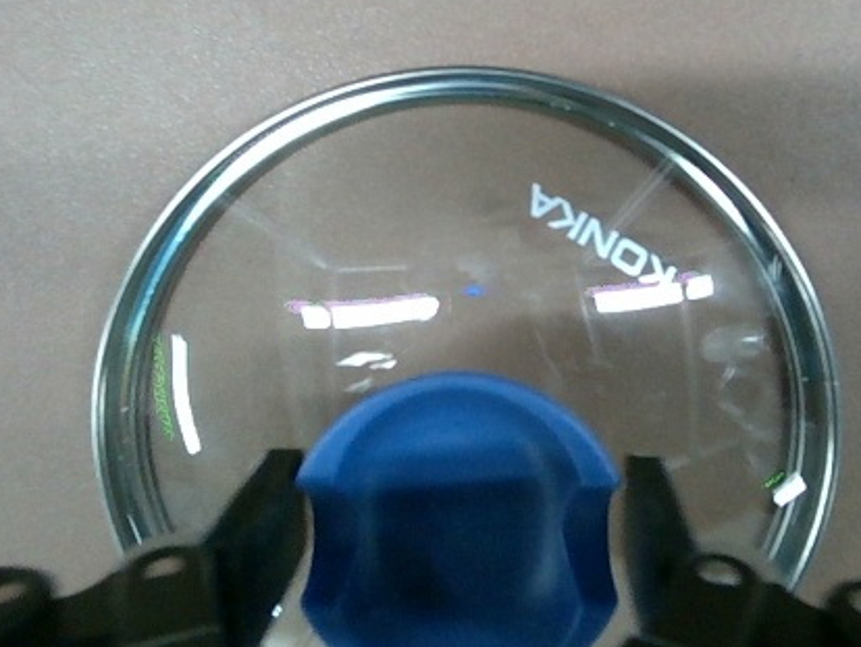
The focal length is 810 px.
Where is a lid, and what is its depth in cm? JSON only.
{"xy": [504, 223], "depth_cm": 18.8}
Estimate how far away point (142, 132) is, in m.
0.18
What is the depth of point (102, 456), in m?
0.19
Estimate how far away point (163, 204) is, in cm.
18.7
